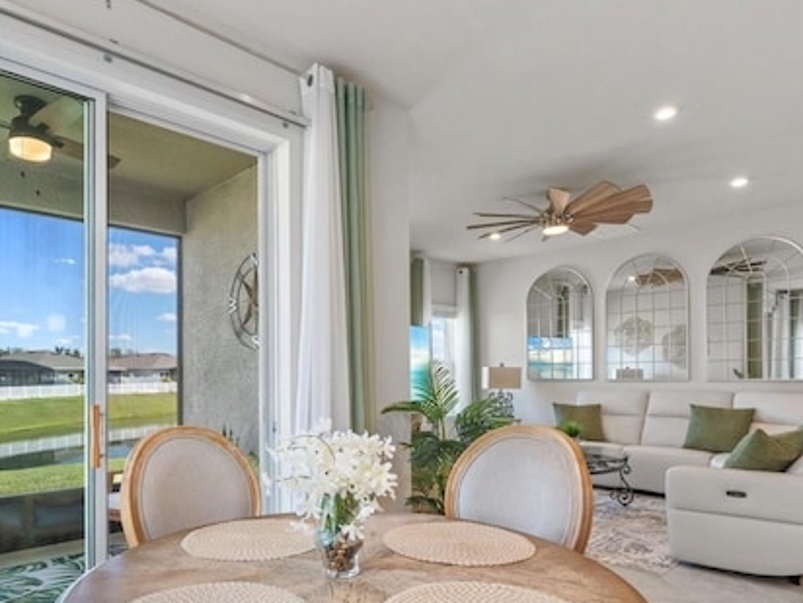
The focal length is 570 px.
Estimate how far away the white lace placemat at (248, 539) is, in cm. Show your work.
Edges: (181, 540), (316, 539)
True size ≈ 33.6 cm
Apparent size = √((316 - 181)² + (540 - 539)²) = 135 px
Depth = focal length · true size / apparent size = 570 · 33.6 / 135 = 141.9 cm
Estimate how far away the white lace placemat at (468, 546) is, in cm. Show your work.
Edges: (383, 535), (535, 551)
True size ≈ 37.3 cm
Apparent size = √((535 - 383)² + (551 - 535)²) = 153 px
Depth = focal length · true size / apparent size = 570 · 37.3 / 153 = 139.0 cm
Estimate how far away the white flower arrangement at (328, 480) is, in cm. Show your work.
Edges: (278, 480), (398, 480)
True size ≈ 23.7 cm
Apparent size = 398 - 278 = 120 px
Depth = focal length · true size / apparent size = 570 · 23.7 / 120 = 112.6 cm
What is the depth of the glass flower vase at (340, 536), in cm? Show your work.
Edges: (335, 495), (343, 578)
True size ≈ 16.8 cm
Apparent size = √((343 - 335)² + (578 - 495)²) = 83 px
Depth = focal length · true size / apparent size = 570 · 16.8 / 83 = 115.4 cm
